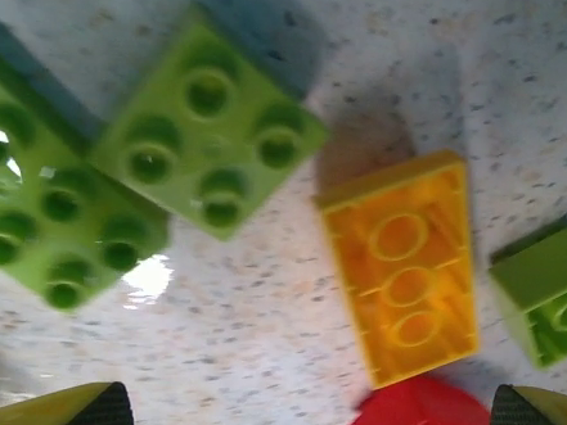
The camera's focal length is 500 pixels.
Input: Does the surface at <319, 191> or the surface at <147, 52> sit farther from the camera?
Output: the surface at <319, 191>
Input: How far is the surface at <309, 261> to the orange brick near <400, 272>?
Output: 0.028 m
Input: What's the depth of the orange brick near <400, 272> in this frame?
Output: 0.116 m
